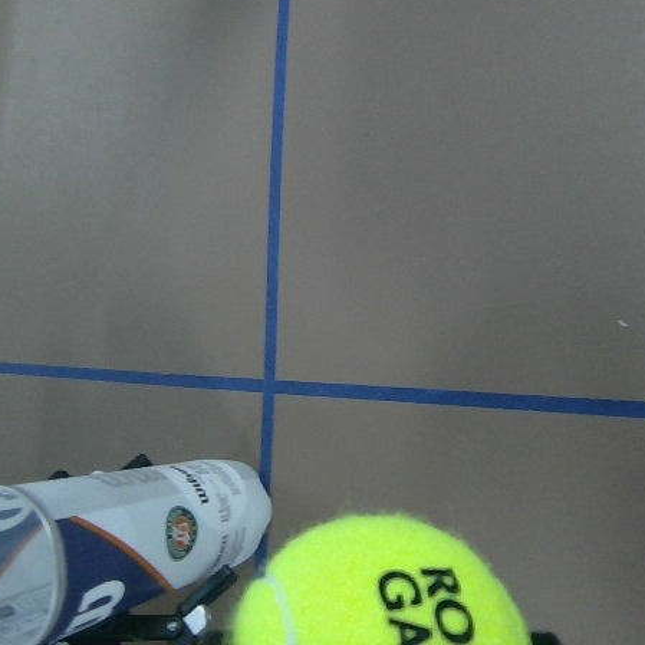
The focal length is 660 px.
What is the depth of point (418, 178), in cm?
47.0
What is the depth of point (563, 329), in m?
0.42
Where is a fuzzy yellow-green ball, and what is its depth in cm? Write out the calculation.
Position in the image: (361, 579)
Endpoints: (256, 579), (497, 579)
Apparent size = 497 - 256 = 241 px
Physical size ≈ 5.1 cm
Depth = focal length * physical size / apparent size = 660 * 5.1 / 241 = 14.0 cm
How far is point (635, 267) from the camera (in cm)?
40.3
